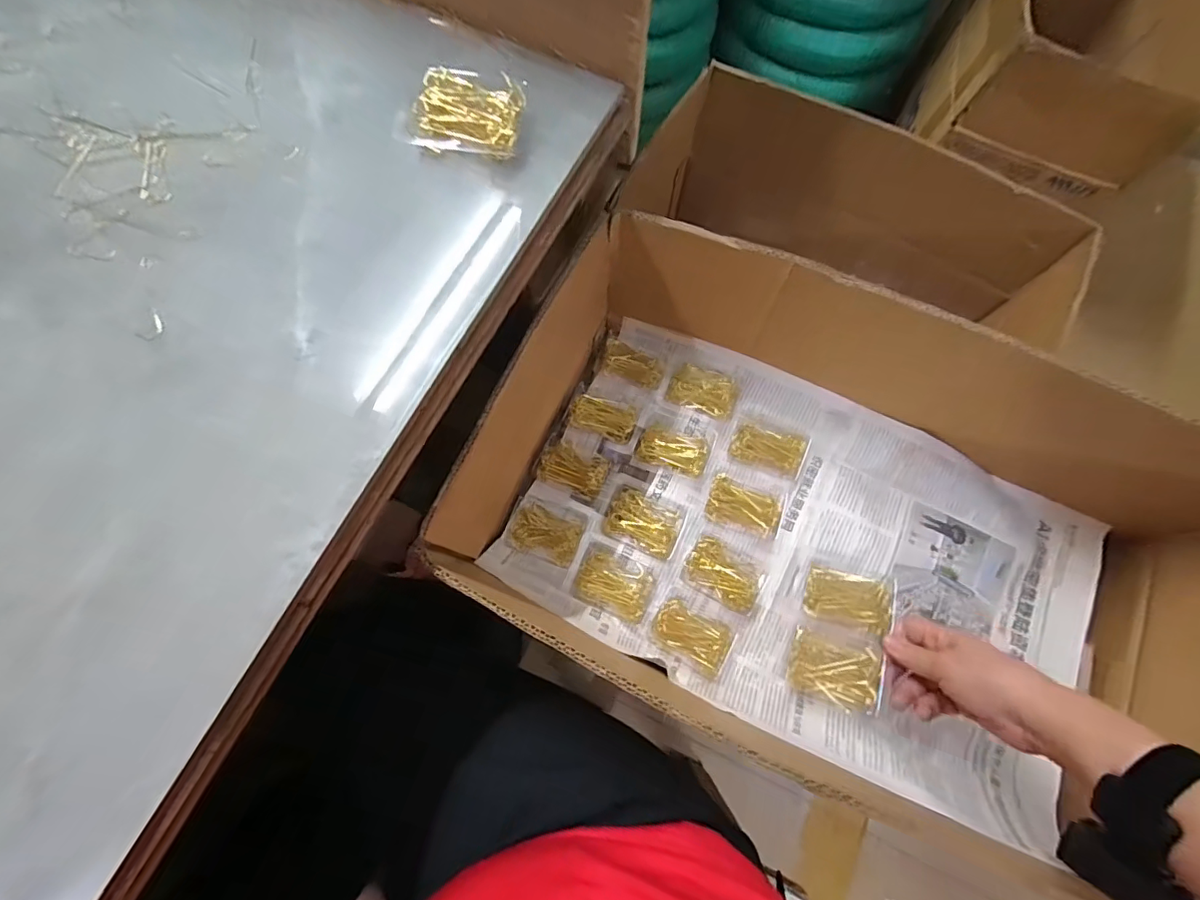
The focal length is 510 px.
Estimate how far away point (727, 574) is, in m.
0.488
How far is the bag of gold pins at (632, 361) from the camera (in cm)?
57.1
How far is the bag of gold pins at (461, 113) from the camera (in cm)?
35.6
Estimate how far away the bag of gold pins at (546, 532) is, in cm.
52.5
